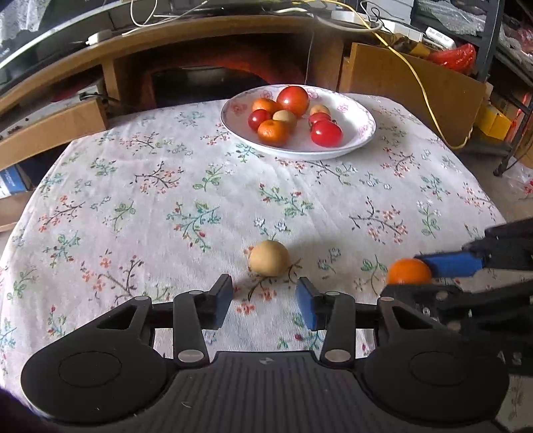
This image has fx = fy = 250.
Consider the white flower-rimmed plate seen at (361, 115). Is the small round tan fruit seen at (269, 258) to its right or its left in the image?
left
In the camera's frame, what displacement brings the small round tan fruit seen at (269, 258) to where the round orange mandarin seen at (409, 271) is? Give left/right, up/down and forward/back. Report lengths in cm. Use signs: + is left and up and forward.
-9.1, -0.9, -1.8
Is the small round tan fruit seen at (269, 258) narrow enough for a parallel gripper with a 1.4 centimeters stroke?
no
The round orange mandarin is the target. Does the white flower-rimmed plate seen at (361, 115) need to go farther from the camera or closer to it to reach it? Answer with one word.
closer
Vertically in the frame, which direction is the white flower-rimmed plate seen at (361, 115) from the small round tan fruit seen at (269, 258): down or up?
up
